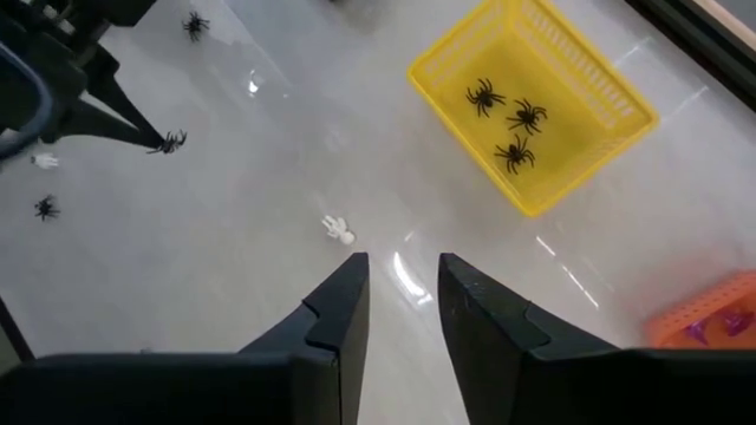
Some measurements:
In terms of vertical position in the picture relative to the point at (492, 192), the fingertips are further down.
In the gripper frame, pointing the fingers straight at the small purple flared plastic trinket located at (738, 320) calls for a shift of 0.263 m right and 0.123 m down.
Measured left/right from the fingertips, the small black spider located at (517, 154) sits 0.111 m right.
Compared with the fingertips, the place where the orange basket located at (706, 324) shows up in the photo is lower.
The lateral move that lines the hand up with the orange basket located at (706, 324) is 0.243 m right.
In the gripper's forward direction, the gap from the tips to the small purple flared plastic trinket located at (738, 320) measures 0.144 m.
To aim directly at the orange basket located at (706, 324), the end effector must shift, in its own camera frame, down.
